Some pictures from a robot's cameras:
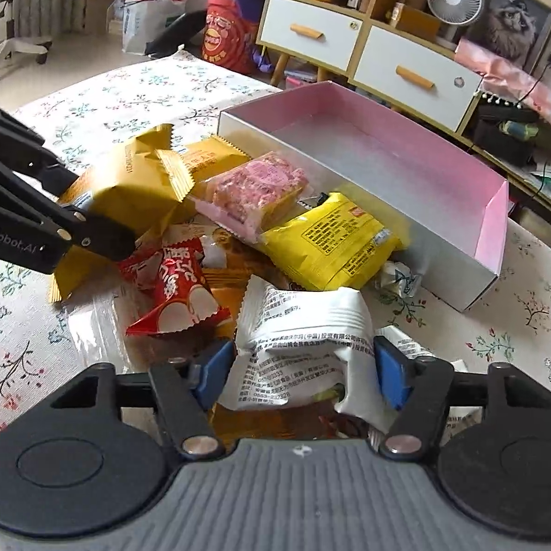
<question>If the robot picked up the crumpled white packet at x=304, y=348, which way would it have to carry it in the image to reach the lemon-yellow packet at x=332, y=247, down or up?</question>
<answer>up</answer>
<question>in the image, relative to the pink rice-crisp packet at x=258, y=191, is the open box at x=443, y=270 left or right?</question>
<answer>right</answer>
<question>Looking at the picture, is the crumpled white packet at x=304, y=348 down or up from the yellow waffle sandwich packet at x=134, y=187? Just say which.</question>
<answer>down</answer>
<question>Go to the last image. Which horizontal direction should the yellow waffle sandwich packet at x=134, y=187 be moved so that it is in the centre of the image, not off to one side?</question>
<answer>right</answer>
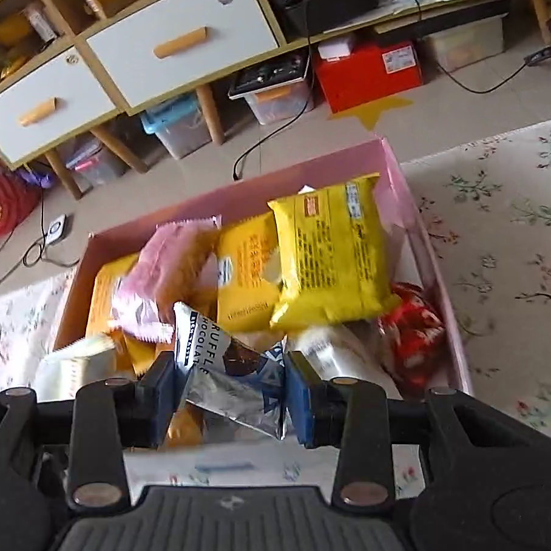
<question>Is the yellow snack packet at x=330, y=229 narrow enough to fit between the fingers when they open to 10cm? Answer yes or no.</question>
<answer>yes</answer>
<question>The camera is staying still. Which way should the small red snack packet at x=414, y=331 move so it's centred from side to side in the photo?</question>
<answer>left</answer>
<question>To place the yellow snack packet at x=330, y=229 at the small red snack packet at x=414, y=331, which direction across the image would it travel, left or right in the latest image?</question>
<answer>right</answer>
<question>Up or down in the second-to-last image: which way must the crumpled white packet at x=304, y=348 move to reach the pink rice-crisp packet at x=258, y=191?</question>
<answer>up</answer>
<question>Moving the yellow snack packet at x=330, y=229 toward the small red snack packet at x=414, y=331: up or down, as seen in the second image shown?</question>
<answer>down</answer>
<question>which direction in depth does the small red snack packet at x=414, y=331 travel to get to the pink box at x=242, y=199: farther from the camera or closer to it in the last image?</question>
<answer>farther</answer>
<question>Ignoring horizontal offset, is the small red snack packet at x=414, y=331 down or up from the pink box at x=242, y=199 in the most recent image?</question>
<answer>down</answer>
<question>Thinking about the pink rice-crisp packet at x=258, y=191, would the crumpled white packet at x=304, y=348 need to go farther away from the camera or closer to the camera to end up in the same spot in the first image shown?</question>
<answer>farther</answer>
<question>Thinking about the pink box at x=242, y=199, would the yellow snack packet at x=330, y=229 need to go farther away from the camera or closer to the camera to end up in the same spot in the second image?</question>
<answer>farther</answer>
